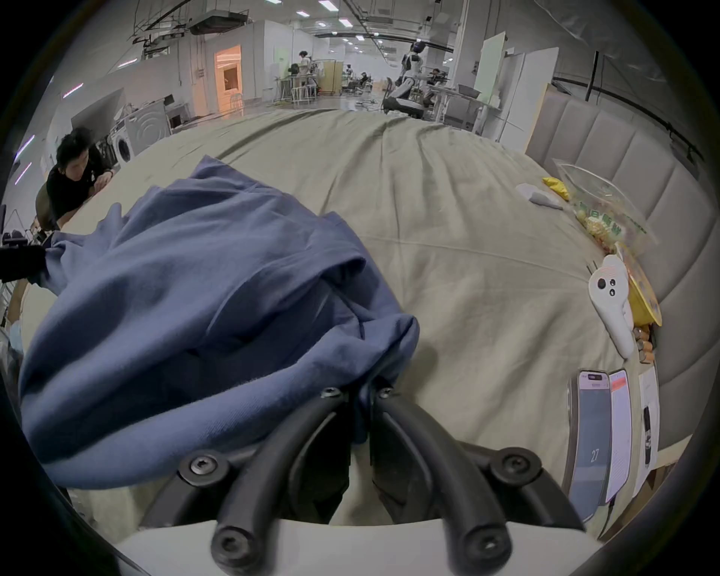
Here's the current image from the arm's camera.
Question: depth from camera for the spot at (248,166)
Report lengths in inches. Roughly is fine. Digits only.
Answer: 10

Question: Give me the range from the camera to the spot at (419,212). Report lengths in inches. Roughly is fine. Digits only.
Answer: 8

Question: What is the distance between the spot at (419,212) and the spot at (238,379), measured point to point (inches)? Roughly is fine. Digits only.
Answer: 9

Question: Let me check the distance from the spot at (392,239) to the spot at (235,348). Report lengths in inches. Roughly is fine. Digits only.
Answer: 6

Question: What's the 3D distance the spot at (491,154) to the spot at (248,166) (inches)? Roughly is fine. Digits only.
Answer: 24

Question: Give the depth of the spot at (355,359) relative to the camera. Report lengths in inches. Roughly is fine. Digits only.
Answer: 4

